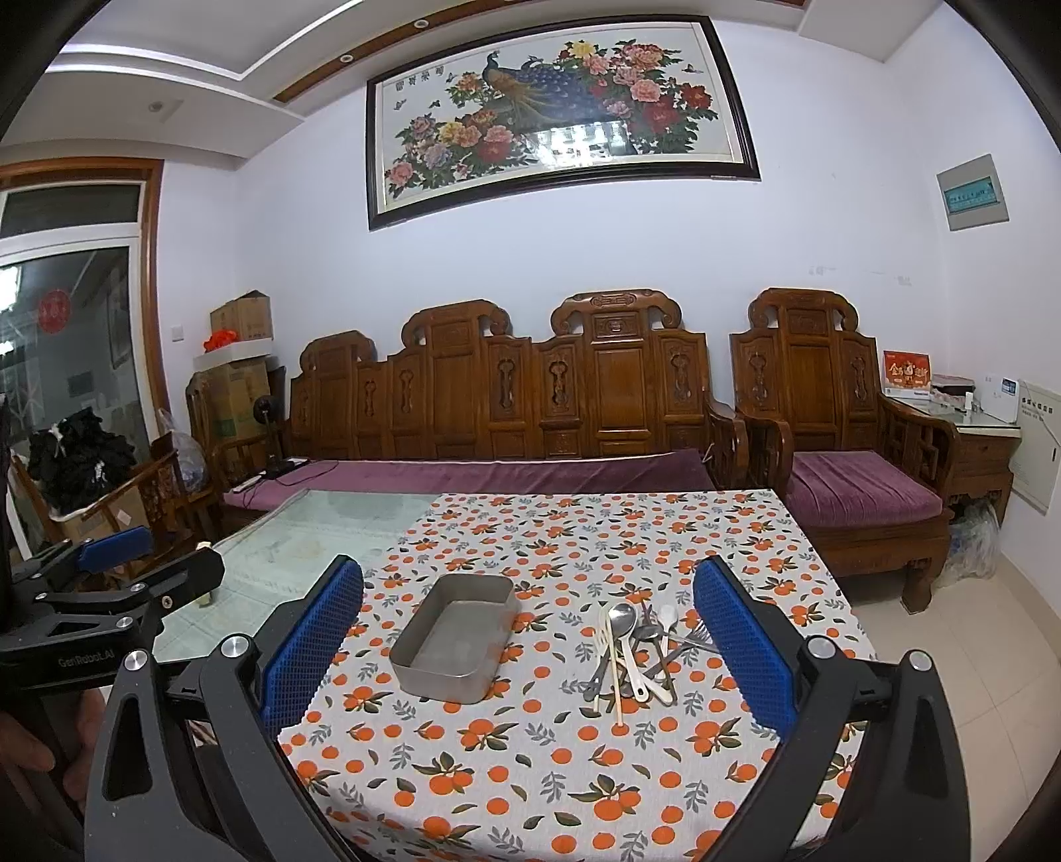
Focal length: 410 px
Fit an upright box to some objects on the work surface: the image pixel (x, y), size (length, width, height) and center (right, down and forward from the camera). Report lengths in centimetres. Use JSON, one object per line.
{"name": "gray rectangular container", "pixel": [451, 649], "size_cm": [21.5, 14.5, 5.4], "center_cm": [-9.9, 27.2, 49.7]}

